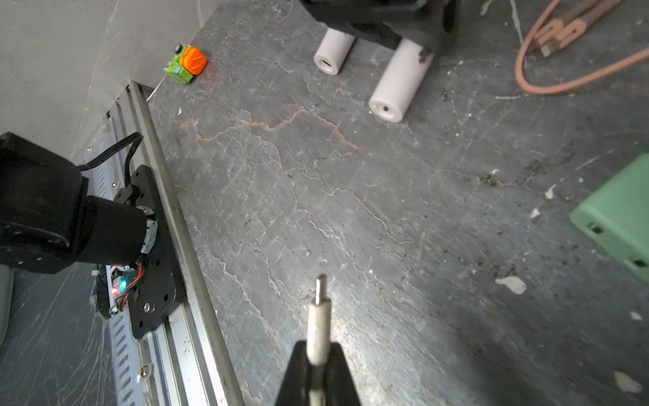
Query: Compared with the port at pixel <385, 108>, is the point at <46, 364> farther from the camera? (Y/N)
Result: Y.
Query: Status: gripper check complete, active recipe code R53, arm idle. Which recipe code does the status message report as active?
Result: The active recipe code is R53.
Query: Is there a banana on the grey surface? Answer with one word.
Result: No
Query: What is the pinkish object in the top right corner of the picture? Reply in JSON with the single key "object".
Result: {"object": "charging cable"}
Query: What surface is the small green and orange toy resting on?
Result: The grey, cracked-looking tabletop
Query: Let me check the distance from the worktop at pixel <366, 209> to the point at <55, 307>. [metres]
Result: 0.459
